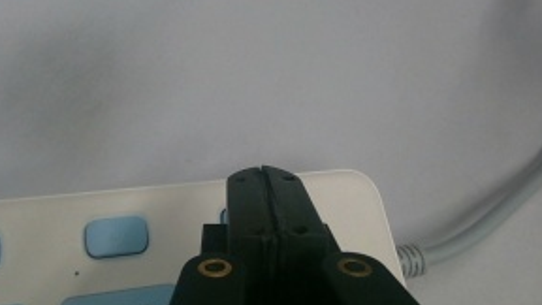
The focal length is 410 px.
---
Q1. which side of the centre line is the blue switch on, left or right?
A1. Left.

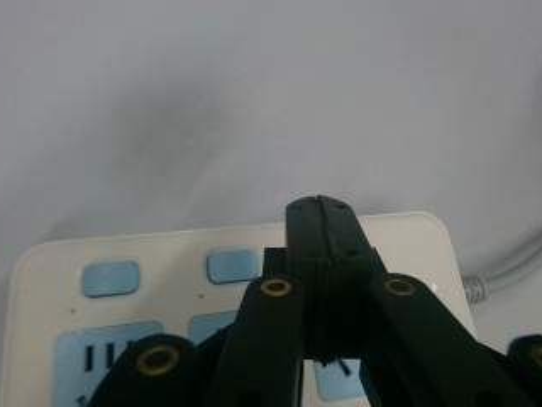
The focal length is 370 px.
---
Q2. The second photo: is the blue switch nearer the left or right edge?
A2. Left.

